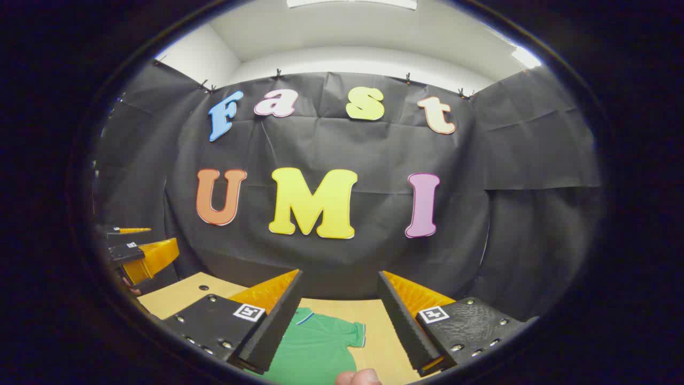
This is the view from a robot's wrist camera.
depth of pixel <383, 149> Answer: Roughly 0.745 m from the viewpoint.
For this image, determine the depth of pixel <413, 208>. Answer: It's roughly 0.685 m from the lens.
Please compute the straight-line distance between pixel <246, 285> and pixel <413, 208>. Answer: About 0.866 m.
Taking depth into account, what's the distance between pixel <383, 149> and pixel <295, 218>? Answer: Just about 0.517 m.
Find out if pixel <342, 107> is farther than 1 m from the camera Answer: No
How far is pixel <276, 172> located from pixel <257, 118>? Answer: 0.371 m
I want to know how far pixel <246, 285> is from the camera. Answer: Looks like 0.610 m.
